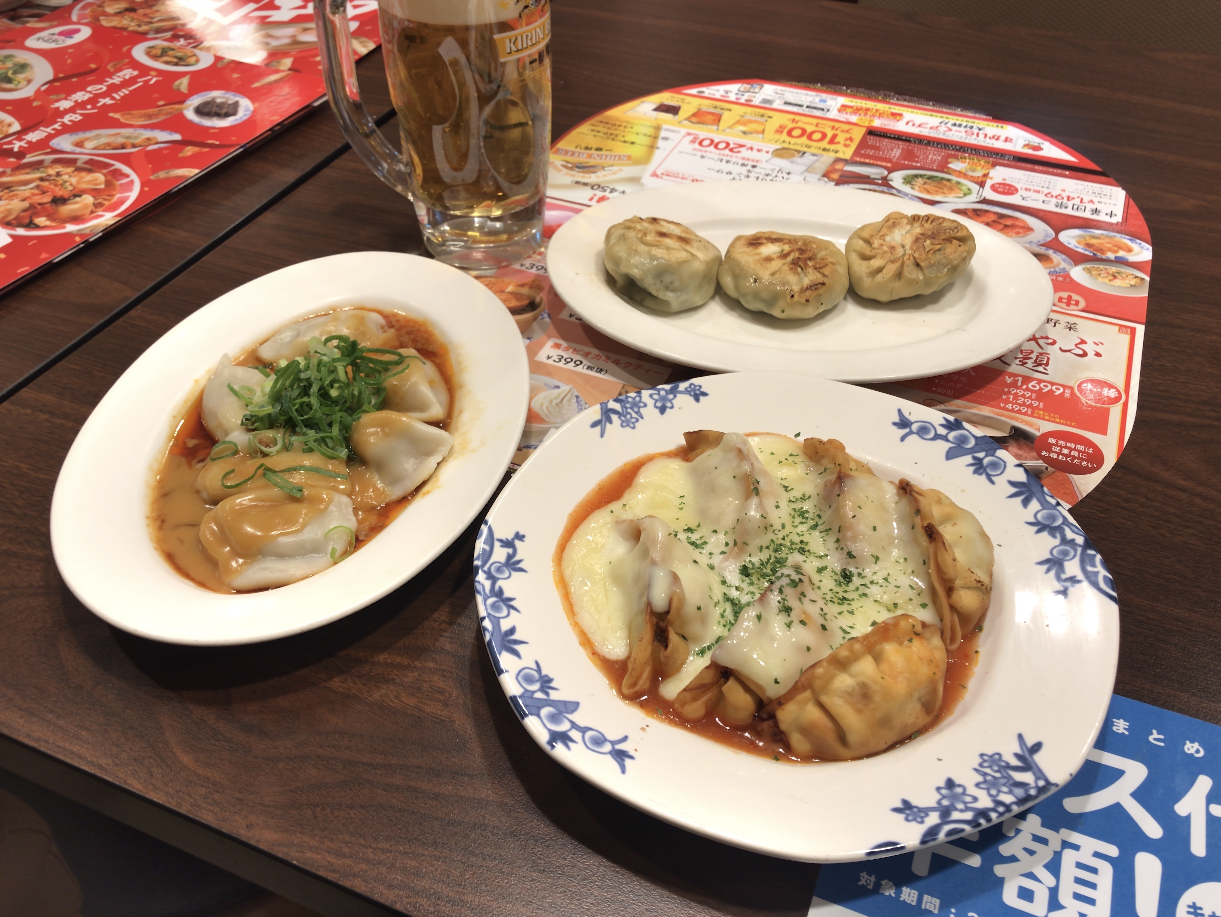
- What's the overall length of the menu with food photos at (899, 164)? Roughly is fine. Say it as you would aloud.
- Three hundred ninety-eight millimetres.
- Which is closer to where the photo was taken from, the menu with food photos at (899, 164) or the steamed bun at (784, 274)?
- The steamed bun.
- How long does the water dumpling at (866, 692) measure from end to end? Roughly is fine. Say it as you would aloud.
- Sixty-one millimetres.
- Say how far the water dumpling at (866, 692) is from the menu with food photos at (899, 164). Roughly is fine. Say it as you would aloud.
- Four hundred forty millimetres.
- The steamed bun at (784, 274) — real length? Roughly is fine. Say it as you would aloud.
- Sixty-eight millimetres.
